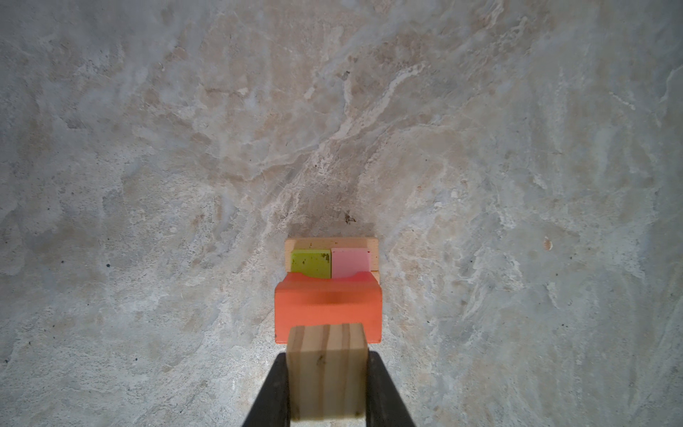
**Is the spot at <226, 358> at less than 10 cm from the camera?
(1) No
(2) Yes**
(1)

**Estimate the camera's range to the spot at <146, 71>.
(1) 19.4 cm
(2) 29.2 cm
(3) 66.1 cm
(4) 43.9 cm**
(1)

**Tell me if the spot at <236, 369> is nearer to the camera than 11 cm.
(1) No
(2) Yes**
(1)

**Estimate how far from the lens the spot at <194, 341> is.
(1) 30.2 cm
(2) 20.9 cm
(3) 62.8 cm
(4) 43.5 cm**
(2)

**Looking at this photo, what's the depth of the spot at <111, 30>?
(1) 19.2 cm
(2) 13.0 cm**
(1)

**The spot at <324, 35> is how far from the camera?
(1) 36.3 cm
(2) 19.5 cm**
(2)

